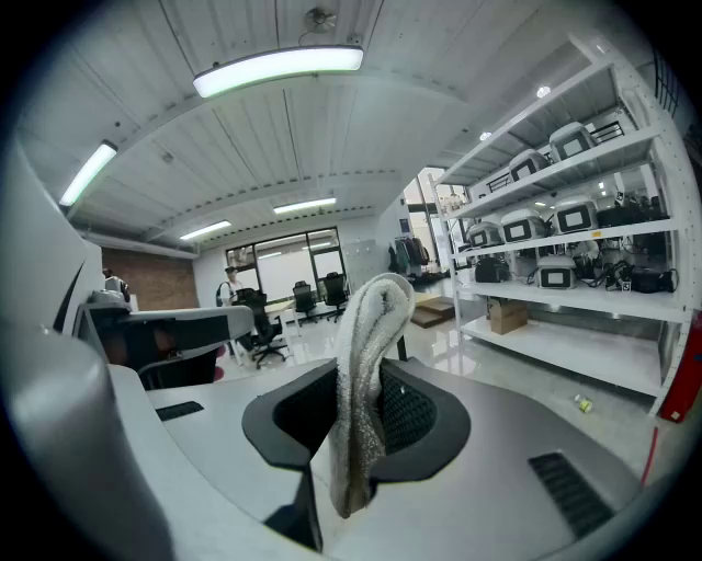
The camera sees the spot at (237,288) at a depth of 2.43 m.
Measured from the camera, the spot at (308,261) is 4.71 m away.
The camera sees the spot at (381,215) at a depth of 4.78 m.
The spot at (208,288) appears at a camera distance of 3.86 m.
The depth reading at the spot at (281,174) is 2.28 m.
